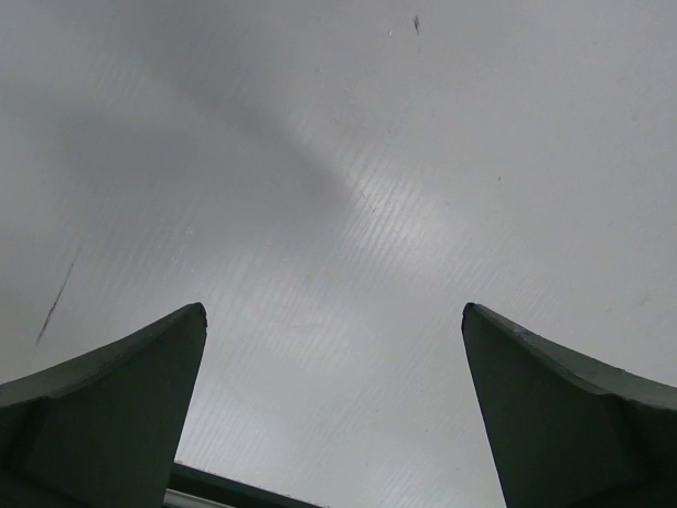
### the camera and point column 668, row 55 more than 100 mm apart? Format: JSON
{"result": true}

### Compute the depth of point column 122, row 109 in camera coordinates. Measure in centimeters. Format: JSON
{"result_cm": 18.9}

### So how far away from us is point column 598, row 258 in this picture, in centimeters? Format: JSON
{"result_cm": 26.2}

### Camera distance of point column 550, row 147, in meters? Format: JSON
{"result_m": 0.234}

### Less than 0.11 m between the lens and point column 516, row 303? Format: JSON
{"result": false}

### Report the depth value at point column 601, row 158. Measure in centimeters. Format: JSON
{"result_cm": 24.1}

